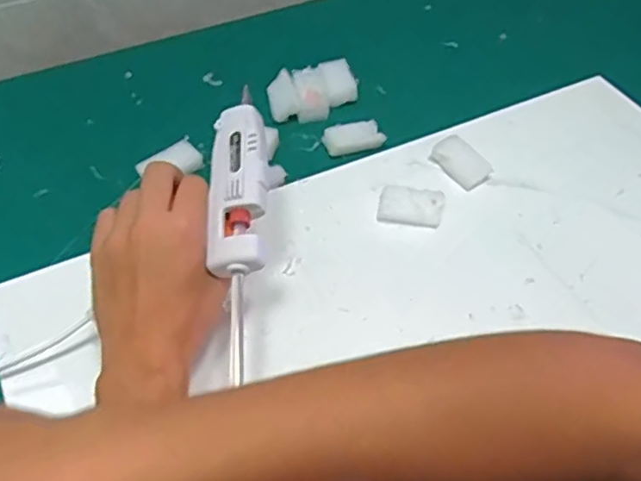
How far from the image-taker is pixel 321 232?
513 millimetres

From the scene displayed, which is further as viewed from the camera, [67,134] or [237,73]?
[237,73]

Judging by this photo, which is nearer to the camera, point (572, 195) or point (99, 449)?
point (99, 449)

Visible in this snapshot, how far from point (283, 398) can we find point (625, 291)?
324 millimetres

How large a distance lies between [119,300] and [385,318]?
18.7cm

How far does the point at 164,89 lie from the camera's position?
65.2 cm

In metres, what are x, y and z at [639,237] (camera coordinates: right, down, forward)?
(0.258, -0.002, 0.515)

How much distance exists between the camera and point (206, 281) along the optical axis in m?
0.386

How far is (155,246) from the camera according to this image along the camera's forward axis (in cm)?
36.6

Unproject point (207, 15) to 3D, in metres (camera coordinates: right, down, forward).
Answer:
(-0.139, -0.276, 0.787)

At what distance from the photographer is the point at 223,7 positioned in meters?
0.793

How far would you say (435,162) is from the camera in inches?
22.24

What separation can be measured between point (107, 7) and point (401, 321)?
0.512 m

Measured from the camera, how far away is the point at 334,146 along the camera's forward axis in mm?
591

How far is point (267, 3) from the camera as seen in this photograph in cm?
82.4

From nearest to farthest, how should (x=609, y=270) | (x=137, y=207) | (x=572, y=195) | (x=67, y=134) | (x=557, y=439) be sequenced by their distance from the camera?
(x=557, y=439) → (x=137, y=207) → (x=609, y=270) → (x=572, y=195) → (x=67, y=134)

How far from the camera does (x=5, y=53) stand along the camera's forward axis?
2.292ft

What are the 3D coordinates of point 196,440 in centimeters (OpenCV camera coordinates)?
(-4.8, 7.8, 25.2)

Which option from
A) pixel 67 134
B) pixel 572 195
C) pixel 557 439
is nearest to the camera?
pixel 557 439

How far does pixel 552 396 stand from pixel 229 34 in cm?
58.7

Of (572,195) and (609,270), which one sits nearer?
(609,270)

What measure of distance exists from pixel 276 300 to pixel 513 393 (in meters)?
0.241

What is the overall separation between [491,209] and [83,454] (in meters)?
0.385
